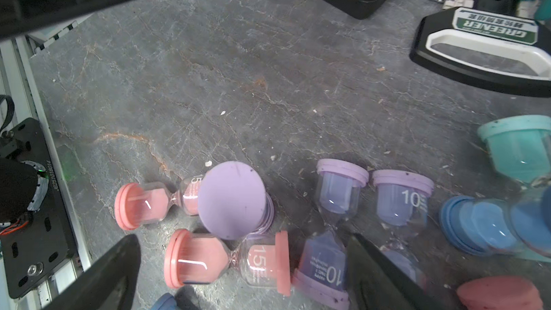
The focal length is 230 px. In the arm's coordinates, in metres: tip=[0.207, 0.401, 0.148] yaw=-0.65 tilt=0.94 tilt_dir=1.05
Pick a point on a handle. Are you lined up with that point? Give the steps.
Handle: pixel (506, 36)
Where the gripper would land if lowered straight down: (266, 250)
Gap right in the picture ≈ 0.257 m
Gap up in the picture ≈ 0.189 m
Picture right, in the arm's axes = (cos(yaw), sin(yaw)) = (cos(-0.65), sin(-0.65)) = (0.796, -0.605)
Picture up, in the arm's axes = (-sin(yaw), cos(yaw)) = (0.605, 0.796)
Move = gap right × picture right + gap up × picture up = 0.257 × (0.796, -0.605) + 0.189 × (0.605, 0.796) = (0.319, -0.005) m
New position = tip + move = (0.207, 0.401) + (0.319, -0.005) = (0.526, 0.396) m
Length of the move = √(0.319² + (-0.005)²) = 0.319 m
Lined up (within 0.02 m)? 0.319 ≥ 0.02, so no
